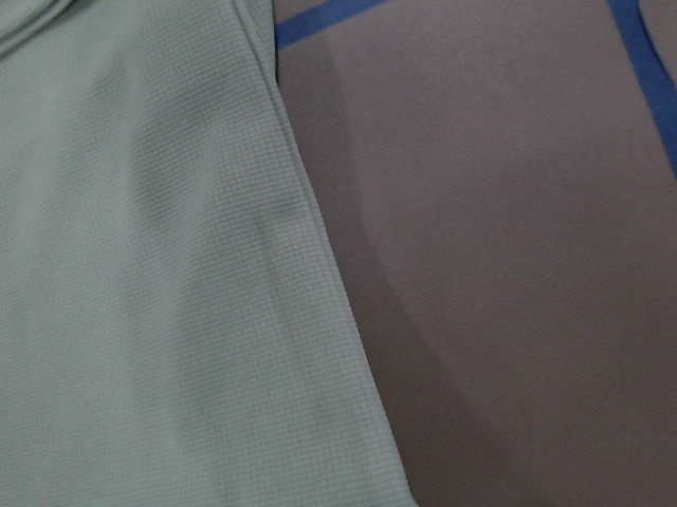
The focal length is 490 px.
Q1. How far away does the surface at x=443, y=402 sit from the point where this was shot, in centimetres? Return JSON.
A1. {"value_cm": 17.7}

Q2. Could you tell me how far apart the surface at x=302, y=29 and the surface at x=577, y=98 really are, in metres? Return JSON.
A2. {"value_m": 0.106}

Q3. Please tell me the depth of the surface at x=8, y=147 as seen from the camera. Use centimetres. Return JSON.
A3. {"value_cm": 22.0}

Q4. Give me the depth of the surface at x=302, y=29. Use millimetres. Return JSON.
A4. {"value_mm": 193}

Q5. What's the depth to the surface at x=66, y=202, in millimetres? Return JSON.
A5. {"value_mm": 212}

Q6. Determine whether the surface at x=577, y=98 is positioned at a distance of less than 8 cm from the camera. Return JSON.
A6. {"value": false}

